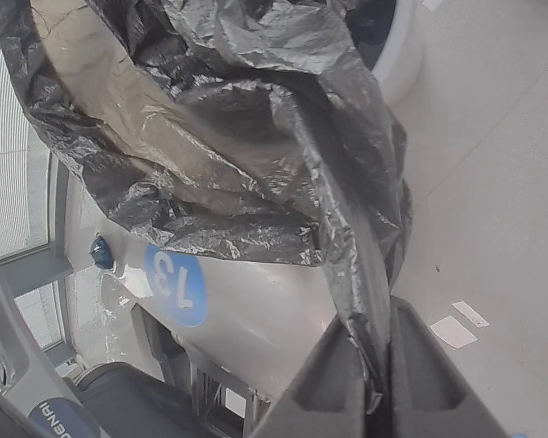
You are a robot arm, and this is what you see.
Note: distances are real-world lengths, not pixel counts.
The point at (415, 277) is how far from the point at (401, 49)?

0.386 m.

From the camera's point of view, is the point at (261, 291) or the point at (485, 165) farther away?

The point at (485, 165).

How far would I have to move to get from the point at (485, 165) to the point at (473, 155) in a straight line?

0.023 m.

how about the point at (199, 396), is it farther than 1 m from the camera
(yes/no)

No.

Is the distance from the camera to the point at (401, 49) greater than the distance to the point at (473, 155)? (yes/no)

No.

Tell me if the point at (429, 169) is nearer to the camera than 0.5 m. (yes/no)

Yes.

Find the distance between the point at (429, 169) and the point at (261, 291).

0.276 m.

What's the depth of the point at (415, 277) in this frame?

0.433 m.

